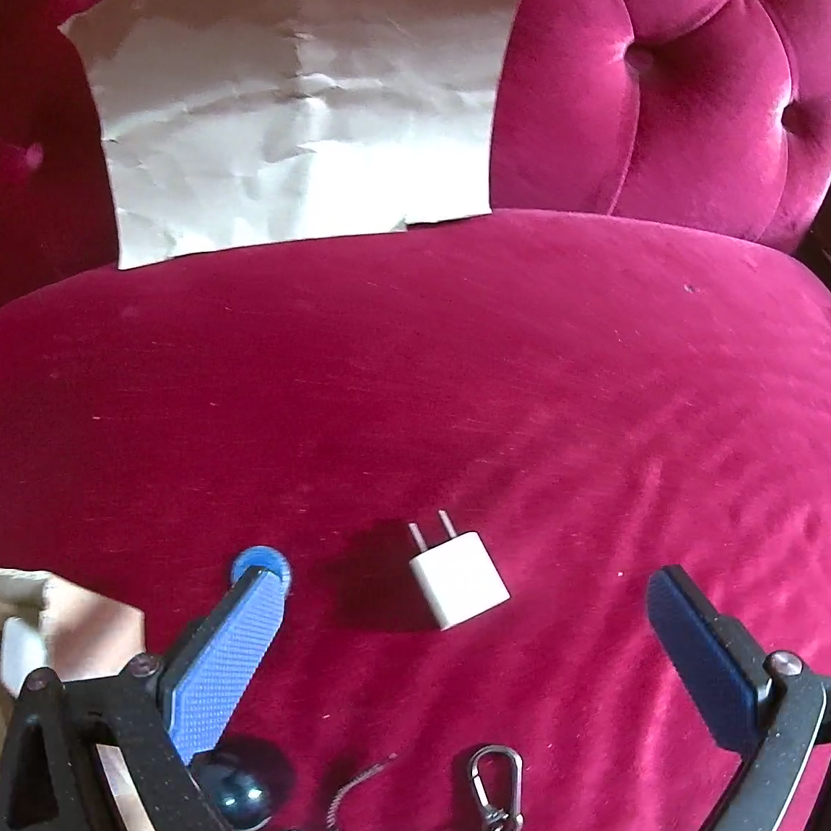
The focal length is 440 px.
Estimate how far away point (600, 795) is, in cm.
14.0
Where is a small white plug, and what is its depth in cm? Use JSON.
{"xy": [458, 580], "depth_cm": 16.0}
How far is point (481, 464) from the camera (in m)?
0.208
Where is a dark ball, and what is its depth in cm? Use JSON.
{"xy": [245, 785], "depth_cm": 10.5}
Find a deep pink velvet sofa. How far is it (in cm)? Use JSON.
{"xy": [548, 388], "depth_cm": 23.0}
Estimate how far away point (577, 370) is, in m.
0.237
